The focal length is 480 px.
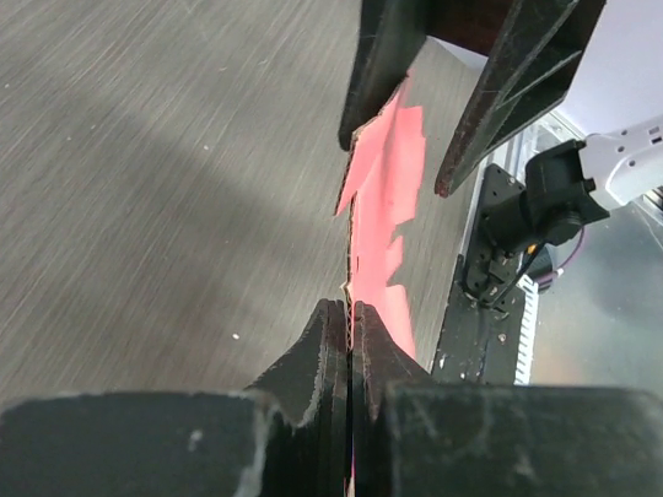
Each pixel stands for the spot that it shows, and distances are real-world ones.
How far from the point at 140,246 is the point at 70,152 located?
9.0 centimetres

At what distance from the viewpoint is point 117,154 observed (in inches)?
15.78

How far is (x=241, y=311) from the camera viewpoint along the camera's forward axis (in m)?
0.40

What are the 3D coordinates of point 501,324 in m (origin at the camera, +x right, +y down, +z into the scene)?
(0.194, 0.087, 0.540)

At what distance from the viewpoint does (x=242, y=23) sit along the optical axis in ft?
1.69

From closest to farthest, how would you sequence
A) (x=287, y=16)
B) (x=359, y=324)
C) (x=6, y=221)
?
(x=359, y=324) → (x=6, y=221) → (x=287, y=16)

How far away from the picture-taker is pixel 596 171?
44.1cm

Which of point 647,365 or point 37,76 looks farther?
point 647,365

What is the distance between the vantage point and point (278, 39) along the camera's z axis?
533 millimetres

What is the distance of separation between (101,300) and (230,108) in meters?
0.22

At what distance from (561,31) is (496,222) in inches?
15.32

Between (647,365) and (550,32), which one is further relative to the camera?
(647,365)

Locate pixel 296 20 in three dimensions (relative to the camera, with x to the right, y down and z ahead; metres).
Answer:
(-0.040, -0.264, 0.558)

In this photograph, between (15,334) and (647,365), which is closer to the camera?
(15,334)

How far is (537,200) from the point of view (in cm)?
48.4

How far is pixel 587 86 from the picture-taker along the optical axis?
2.338 feet

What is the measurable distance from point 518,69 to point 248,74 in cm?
38.5

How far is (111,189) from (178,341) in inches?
5.19

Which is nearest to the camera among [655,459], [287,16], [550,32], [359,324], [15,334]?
[655,459]

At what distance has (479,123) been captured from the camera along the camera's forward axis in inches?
6.66

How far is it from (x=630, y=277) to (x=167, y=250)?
67.1 cm

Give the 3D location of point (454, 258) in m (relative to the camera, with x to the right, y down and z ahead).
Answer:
(0.141, 0.011, 0.544)

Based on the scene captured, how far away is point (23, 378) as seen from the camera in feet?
1.04
